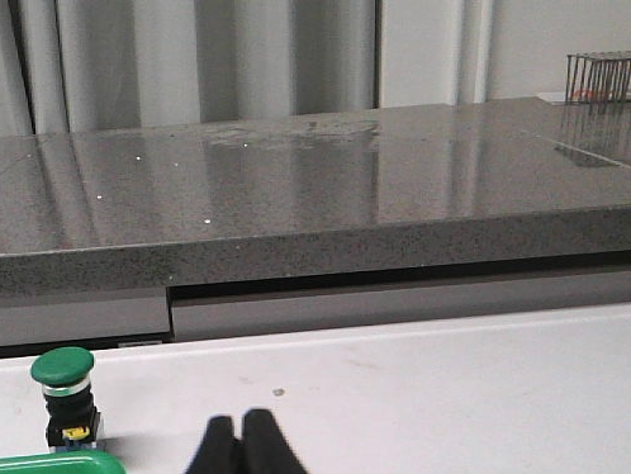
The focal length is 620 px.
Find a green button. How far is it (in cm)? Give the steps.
Location: (62, 366)
Endpoints: (32, 366), (93, 366)
Apparent span = 93 - 32 = 61 px
Physical span ≈ 3.7 cm
Distance = focal length * physical span / apparent span = 620 * 3.7 / 61 = 37.6 cm
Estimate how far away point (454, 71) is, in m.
1.108
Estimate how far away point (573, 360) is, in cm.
49.7
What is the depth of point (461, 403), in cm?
45.4
